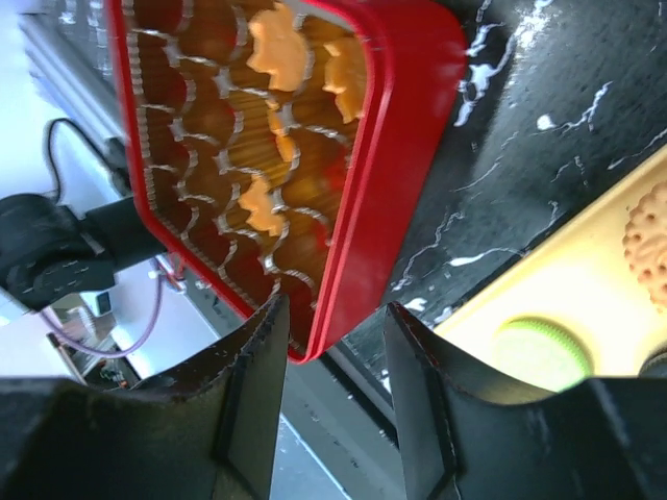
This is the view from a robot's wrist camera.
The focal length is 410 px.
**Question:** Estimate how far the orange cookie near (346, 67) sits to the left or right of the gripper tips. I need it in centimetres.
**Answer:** right 0.6 centimetres

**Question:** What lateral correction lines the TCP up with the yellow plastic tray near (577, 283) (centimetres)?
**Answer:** right 9.9 centimetres

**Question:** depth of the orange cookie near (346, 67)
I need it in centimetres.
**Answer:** approx. 16.0 centimetres

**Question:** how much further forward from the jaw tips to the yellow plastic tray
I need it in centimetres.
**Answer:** approx. 1.5 centimetres

